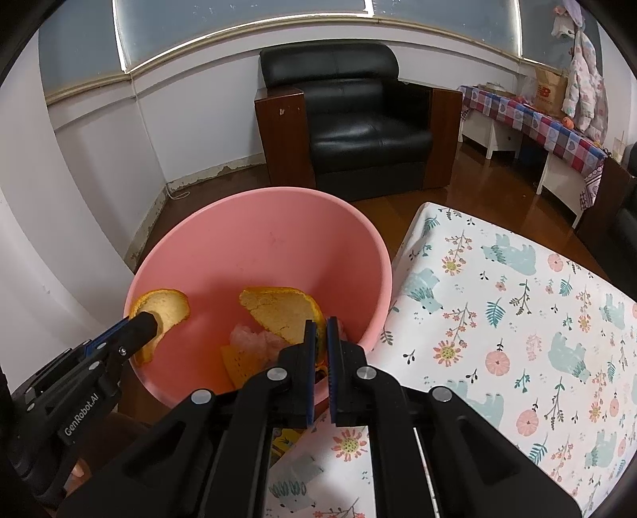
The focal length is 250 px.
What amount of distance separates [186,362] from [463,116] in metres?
2.243

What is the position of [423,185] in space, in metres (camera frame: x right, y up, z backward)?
(0.504, 0.382, -1.081)

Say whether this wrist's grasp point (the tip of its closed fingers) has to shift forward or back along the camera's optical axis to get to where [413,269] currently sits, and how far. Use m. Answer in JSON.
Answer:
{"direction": "forward", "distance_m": 0.067}

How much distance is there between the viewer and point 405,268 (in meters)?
0.210

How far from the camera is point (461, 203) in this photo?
106.3cm

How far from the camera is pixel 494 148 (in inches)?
53.95

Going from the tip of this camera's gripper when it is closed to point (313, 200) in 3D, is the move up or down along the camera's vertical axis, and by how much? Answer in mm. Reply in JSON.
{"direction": "up", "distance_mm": 98}

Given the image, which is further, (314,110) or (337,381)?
(314,110)

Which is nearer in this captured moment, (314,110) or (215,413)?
(215,413)

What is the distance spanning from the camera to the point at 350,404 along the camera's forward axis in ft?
0.224

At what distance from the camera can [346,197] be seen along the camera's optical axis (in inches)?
41.64

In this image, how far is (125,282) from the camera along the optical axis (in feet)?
2.243

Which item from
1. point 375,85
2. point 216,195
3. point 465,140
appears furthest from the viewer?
point 465,140

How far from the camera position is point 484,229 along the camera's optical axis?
211mm

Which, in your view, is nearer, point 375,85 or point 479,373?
point 479,373

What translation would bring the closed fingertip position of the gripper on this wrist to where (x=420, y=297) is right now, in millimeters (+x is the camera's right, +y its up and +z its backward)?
(76, 10, -47)

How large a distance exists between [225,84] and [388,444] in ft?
5.520

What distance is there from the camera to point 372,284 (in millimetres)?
177

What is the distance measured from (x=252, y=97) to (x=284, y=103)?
77.5 cm

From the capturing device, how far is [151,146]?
1240 millimetres

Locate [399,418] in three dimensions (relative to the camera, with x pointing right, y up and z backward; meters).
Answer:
(0.022, -0.043, -0.056)

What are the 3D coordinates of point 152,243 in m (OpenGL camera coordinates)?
(-0.907, 0.110, -1.110)

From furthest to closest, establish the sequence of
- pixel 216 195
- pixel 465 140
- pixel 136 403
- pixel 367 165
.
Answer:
pixel 465 140 > pixel 216 195 > pixel 367 165 > pixel 136 403

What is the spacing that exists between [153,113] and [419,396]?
1.828 meters

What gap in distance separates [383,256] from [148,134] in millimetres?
1795

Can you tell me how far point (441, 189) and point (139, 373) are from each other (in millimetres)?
1360

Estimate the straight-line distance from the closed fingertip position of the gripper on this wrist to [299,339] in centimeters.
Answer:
2.4
